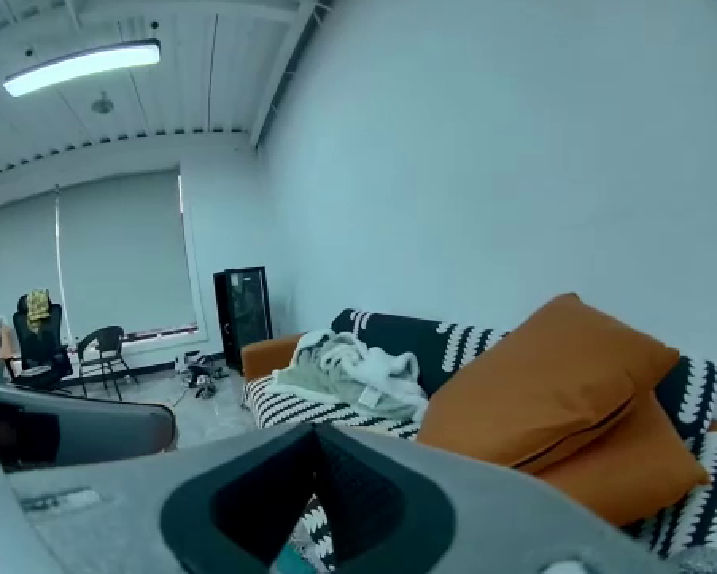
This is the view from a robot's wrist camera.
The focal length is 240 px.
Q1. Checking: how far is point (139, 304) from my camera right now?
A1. Around 2.16 meters.

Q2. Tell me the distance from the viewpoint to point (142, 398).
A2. Around 1.50 meters.

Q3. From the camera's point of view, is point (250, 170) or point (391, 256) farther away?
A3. Point (250, 170).

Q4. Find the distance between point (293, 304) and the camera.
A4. Around 2.40 meters.

